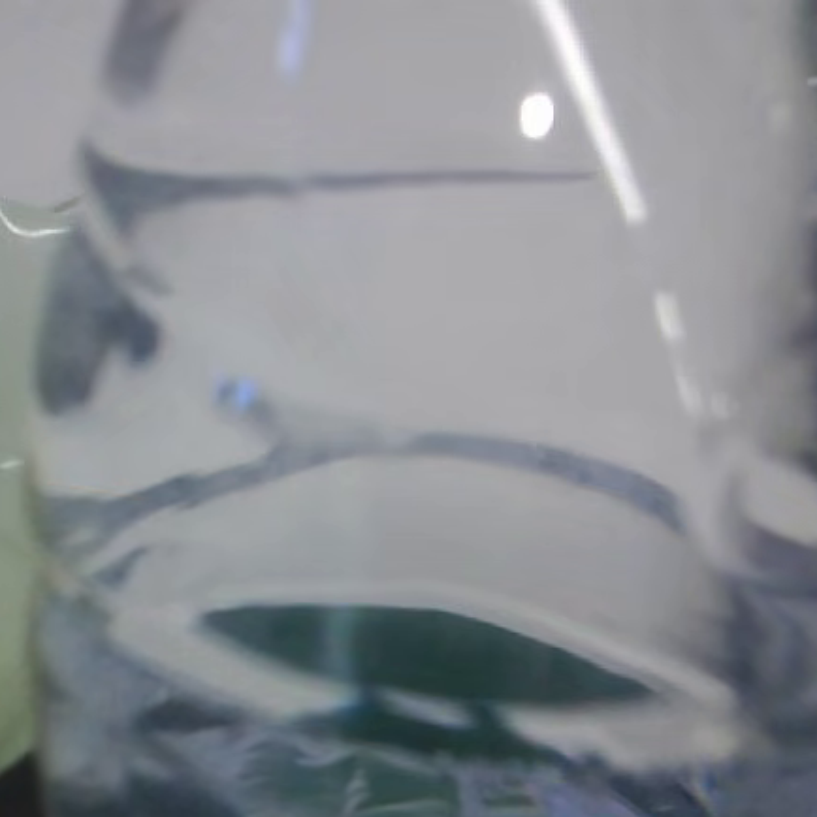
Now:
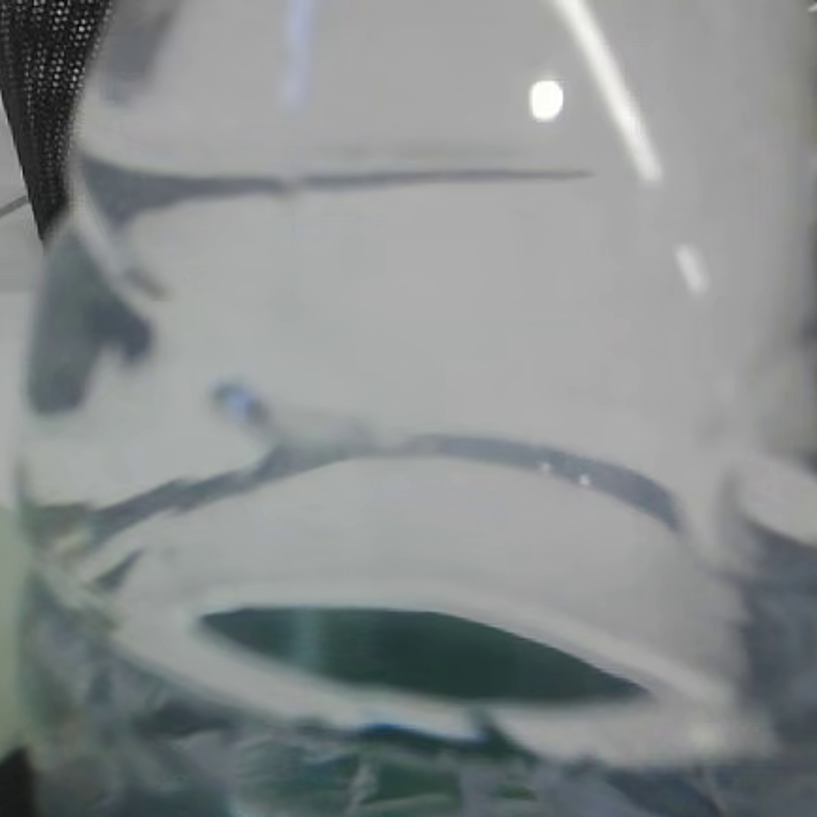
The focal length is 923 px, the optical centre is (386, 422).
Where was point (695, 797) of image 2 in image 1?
on the gripper
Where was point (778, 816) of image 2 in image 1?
on the gripper
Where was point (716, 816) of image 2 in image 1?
on the gripper
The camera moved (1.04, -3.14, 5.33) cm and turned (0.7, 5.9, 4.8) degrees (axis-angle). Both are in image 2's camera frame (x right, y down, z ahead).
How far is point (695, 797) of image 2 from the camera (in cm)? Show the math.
In image 1: it moves with the camera, so can't triangulate
Depth ≈ 7.6 cm
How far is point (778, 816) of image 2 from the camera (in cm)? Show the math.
In image 1: it moves with the camera, so can't triangulate
Depth ≈ 7.2 cm
